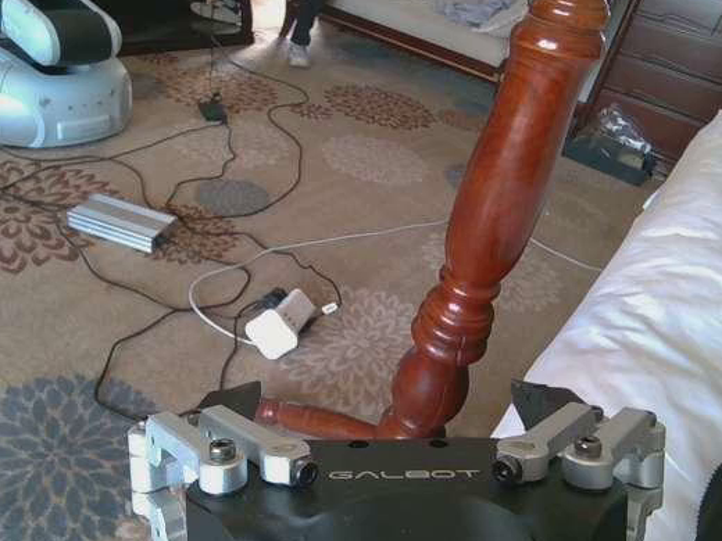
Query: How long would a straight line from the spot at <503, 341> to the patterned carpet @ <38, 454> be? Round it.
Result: Just about 1.1 meters.
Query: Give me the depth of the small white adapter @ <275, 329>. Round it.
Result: That's 1.2 meters.
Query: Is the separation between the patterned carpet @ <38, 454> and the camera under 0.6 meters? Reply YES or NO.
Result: NO.
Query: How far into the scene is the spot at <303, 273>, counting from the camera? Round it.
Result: About 1.5 meters from the camera.
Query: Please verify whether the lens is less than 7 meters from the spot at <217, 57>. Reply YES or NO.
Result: YES.
